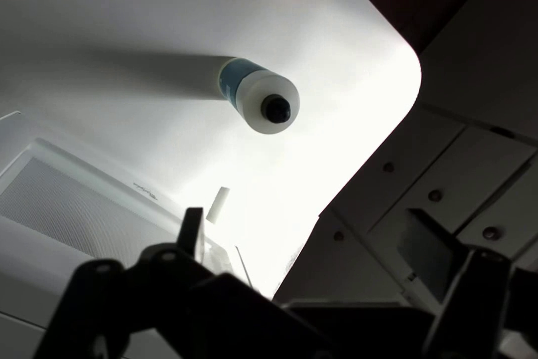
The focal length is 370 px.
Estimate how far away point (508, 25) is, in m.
1.04
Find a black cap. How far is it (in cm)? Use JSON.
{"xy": [276, 109], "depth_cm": 35.6}
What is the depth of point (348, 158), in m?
0.62
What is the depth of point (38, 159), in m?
0.43
